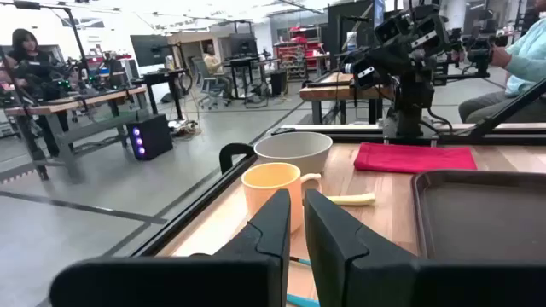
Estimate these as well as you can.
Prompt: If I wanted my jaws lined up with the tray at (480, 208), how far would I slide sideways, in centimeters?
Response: right: 29.6 centimeters

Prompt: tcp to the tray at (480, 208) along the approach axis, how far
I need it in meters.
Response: ~0.262 meters

